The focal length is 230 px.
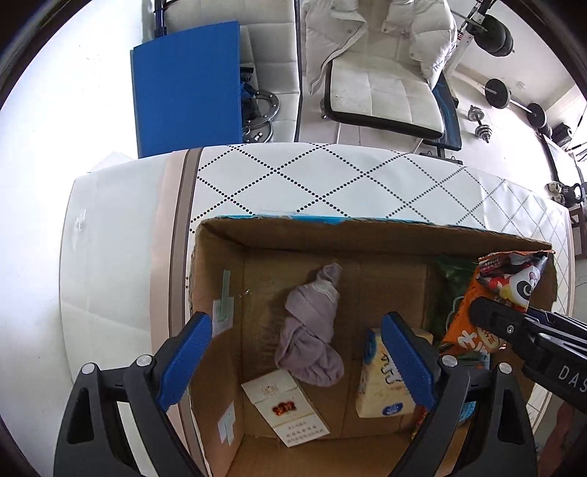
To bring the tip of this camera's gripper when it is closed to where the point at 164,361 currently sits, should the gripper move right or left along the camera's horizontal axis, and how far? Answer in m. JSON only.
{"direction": "left", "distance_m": 0.050}

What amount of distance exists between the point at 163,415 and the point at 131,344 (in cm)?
28.1

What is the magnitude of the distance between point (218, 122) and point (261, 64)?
24.4 cm

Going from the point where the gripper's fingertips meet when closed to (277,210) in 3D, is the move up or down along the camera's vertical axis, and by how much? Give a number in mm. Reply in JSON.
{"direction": "up", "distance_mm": 77}

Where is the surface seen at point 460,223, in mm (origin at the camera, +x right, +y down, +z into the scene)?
(218, -33, 237)

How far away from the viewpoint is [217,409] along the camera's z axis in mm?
148

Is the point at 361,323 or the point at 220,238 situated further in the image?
the point at 361,323

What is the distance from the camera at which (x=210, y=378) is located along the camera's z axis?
14.6cm

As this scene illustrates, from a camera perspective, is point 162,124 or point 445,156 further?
point 445,156

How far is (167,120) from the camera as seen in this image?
1.486 feet

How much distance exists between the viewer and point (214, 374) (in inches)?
6.00

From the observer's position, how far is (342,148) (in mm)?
251

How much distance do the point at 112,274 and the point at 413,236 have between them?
0.37 metres

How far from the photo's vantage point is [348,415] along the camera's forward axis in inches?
8.17

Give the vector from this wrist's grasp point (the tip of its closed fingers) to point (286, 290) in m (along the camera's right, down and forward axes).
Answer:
(-0.009, 0.007, 0.095)

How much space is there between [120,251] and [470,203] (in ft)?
1.64

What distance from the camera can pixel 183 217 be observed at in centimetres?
25.1

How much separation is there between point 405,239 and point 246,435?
28.7 cm

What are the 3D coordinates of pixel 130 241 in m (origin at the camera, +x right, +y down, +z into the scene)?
(-0.229, -0.010, 0.251)

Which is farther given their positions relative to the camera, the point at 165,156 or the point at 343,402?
the point at 165,156

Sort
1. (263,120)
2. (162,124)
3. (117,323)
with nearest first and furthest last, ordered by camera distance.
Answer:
(117,323), (162,124), (263,120)

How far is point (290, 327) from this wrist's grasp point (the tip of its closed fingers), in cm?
5.6

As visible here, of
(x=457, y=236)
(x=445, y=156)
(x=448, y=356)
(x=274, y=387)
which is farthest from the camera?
(x=445, y=156)

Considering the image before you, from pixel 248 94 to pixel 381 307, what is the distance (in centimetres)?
69.1

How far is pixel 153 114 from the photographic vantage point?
1.414 ft

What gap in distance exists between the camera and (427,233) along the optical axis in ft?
0.44

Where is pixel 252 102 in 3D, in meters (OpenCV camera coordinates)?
(-0.135, -0.459, 0.585)
